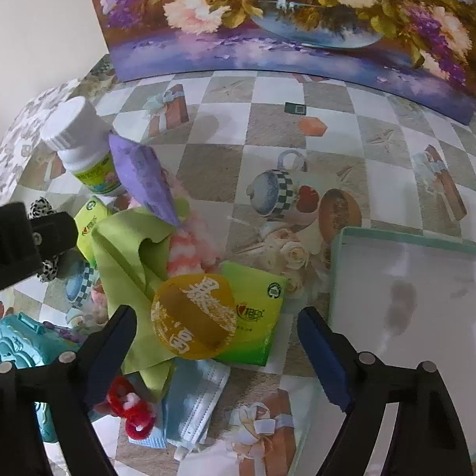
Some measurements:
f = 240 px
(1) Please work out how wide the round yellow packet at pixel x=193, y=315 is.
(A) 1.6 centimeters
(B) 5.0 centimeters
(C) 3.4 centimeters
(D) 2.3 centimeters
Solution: B
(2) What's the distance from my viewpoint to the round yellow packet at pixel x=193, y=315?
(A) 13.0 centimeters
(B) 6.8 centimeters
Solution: A
